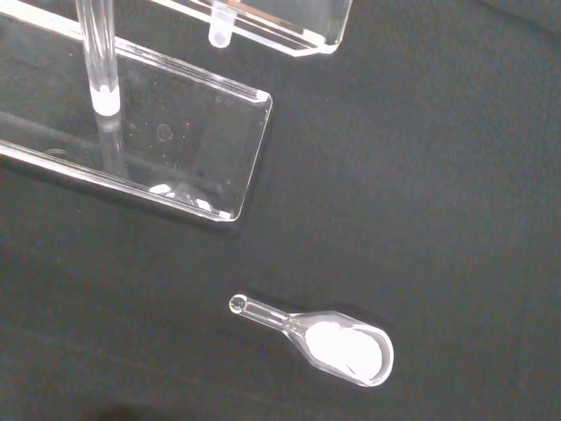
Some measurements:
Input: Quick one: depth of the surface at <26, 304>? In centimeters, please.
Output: 30.1
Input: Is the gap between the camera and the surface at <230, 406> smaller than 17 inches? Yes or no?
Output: Yes
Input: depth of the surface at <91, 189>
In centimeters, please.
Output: 32.7
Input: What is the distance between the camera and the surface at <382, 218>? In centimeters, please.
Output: 37.2
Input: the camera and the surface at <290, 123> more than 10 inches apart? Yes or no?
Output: Yes
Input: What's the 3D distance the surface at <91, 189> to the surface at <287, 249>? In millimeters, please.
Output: 127
